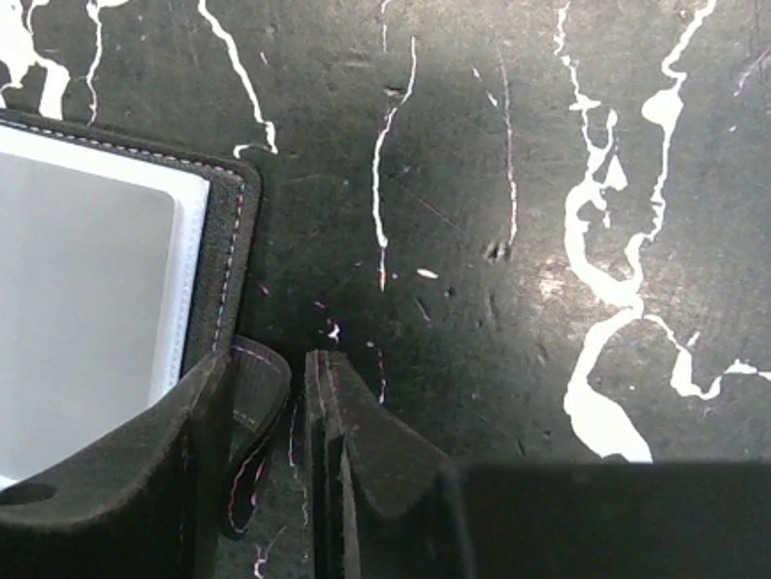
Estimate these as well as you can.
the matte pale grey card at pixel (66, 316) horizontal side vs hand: Left.
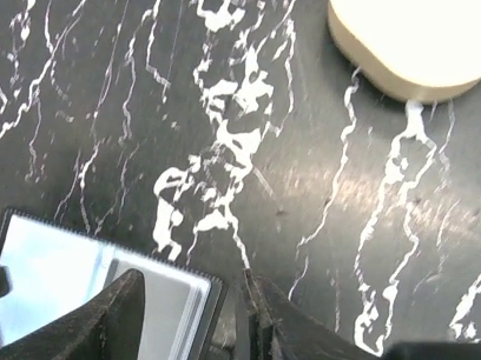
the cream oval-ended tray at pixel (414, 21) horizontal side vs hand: Right.
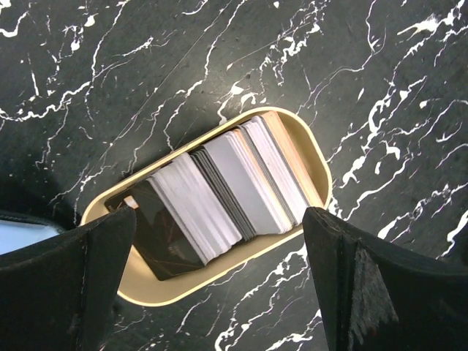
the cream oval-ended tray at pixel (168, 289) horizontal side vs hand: Left.
